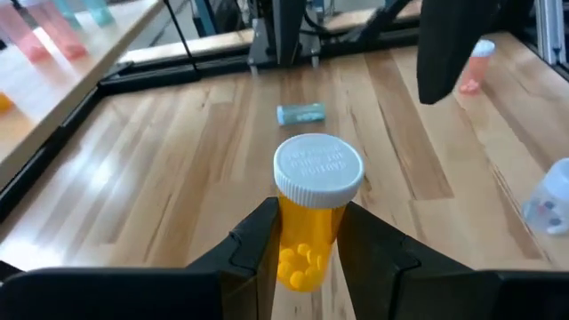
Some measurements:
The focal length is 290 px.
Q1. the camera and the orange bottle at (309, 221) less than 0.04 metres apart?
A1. no

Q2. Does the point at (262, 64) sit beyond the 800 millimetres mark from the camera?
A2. no

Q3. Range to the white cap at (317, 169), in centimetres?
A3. The depth is 8.4 centimetres.

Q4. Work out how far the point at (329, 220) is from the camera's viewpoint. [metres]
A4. Depth: 0.091 metres.

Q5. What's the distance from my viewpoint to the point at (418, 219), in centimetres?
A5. It's about 27.6 centimetres away.

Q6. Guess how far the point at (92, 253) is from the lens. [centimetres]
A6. Its depth is about 31.8 centimetres.

